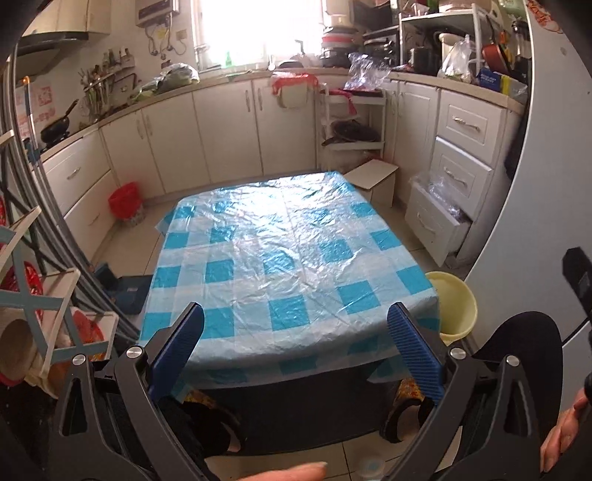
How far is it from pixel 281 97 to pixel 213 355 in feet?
4.158

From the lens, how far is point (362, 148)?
122.2 cm

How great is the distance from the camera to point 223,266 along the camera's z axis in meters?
0.407

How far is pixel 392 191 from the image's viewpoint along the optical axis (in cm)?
118.4

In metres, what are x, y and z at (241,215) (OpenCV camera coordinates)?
(-0.126, -0.060, 0.532)

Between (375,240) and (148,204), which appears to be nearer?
(375,240)

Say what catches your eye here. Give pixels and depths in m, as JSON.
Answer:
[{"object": "red-lined bin", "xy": [126, 204], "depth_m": 1.193}, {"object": "low table", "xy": [285, 259], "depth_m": 0.413}]

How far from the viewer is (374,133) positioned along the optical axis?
4.044 ft

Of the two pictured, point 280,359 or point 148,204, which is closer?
point 280,359

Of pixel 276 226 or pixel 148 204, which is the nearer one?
pixel 276 226

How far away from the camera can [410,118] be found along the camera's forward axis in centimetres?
89.4

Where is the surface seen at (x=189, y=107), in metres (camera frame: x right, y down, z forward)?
(-0.638, -0.817, 1.119)

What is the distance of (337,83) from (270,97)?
422 millimetres

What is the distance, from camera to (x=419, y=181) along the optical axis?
84.9cm

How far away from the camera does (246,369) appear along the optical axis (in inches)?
11.72

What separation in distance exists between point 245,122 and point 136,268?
41.73 inches

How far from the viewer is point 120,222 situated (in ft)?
4.369

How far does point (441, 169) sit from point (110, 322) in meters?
1.242
